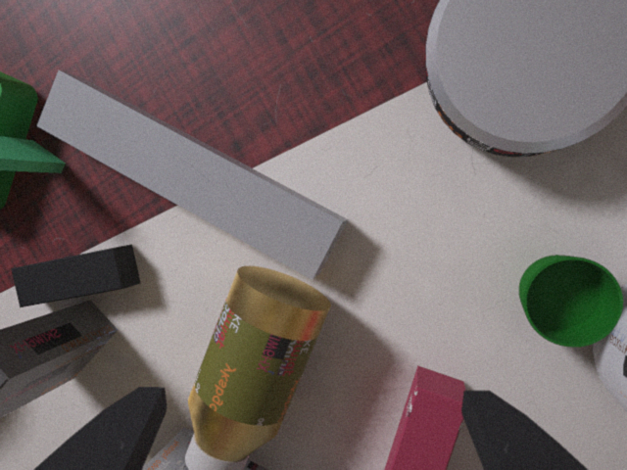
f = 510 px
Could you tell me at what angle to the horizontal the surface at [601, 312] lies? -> 84°
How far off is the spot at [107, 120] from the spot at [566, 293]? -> 0.239 metres
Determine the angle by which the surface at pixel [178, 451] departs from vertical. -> 0°
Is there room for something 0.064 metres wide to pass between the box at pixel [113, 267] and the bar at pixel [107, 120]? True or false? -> False
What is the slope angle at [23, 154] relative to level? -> 90°
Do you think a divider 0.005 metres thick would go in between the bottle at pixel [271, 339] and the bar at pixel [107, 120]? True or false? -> True
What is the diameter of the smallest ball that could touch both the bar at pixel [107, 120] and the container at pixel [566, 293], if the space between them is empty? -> 0.085 metres
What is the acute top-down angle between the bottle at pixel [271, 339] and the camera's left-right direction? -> 68°
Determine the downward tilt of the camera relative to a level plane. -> 77°
